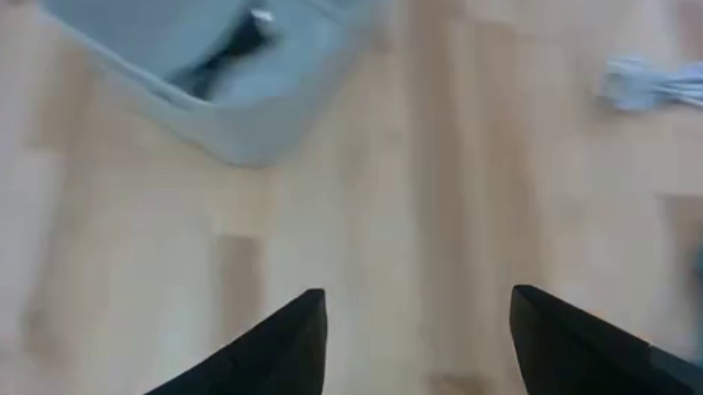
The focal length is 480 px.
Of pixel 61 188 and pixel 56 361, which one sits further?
pixel 61 188

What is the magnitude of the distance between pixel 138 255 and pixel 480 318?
20.6 centimetres

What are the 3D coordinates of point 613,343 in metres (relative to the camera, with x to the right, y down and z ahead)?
(0.041, 0.023, 0.071)

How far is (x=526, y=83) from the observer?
1.150 ft

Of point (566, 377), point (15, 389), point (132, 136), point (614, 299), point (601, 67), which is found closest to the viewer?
point (566, 377)

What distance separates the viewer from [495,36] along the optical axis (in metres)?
0.367

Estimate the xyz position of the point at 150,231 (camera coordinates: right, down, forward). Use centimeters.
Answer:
(-12.1, 2.1, 29.3)

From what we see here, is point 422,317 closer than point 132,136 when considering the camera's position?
Yes

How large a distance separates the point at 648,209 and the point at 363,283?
201 mm

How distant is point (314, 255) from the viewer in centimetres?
29.1

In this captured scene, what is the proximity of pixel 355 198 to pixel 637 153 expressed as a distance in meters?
0.203

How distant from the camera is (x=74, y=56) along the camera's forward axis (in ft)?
1.120

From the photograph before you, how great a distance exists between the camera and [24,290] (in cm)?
27.6

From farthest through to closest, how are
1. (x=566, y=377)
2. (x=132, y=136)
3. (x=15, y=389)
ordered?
(x=132, y=136), (x=15, y=389), (x=566, y=377)

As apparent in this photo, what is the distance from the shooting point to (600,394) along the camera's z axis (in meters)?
0.068

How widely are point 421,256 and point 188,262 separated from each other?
13.9cm

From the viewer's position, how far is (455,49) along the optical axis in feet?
1.182

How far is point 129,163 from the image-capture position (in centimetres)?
31.1

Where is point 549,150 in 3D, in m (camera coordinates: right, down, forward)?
(0.138, -0.033, 0.328)

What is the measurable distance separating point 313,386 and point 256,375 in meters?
0.026

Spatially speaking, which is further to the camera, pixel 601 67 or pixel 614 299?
pixel 601 67

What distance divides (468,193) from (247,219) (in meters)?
0.142

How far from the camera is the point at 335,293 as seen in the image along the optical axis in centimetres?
28.2
